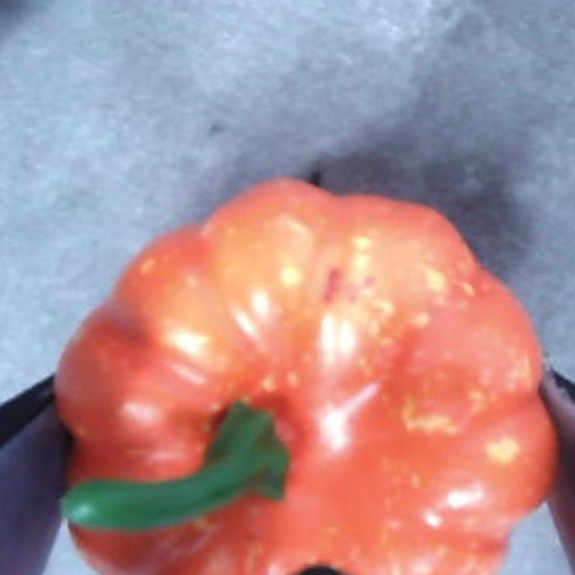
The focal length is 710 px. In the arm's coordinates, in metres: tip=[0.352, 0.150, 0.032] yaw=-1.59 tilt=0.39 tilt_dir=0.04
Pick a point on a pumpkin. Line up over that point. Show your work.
Pumpkin: at (312, 361)
Where the gripper would land: (308, 383)
Offset right in the picture ≈ 0.001 m
Offset up in the picture ≈ 0.009 m
Picture right, in the arm's axes = (cos(yaw), sin(yaw)) = (cos(-1.59), sin(-1.59)) = (-0.019, -1.000)
Picture up, in the arm's axes = (-sin(yaw), cos(yaw)) = (1.000, -0.019)
Move = offset right × picture right + offset up × picture up = 0.001 × (-0.019, -1.000) + 0.009 × (1.000, -0.019) = (0.009, -0.001) m
Goal = tip + move = (0.352, 0.150) + (0.009, -0.001) = (0.361, 0.149) m
Distance to move = √(0.009² + (-0.001)²) = 0.009 m
Lined up already (within 0.02 m)? 0.009 < 0.02, so yes
